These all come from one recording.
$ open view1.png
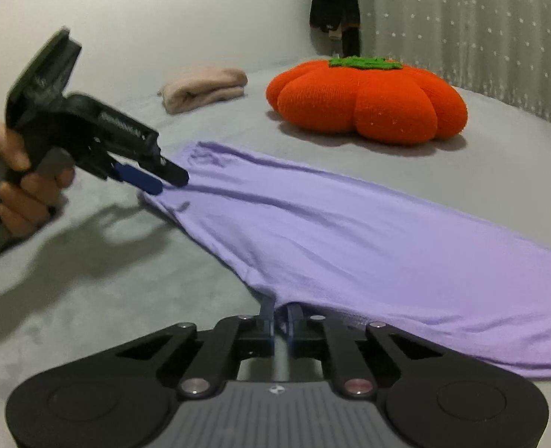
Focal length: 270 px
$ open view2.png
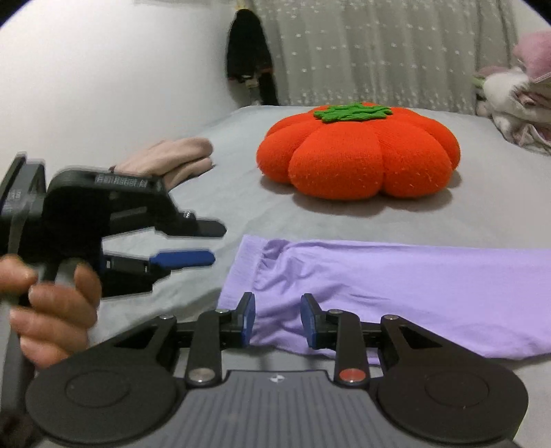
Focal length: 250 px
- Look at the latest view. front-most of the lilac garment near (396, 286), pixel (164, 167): The lilac garment near (396, 286)
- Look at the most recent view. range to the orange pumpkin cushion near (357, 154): 0.309 metres
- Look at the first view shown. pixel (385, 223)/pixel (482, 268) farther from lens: Pixel (385, 223)
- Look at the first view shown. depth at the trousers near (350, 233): 0.212 metres
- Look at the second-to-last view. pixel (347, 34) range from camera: 2.025 metres
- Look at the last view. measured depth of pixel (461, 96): 1.452 metres
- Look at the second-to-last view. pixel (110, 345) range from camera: 0.148 metres
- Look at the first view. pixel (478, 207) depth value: 0.234 metres
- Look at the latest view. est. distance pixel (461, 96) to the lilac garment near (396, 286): 2.228 metres
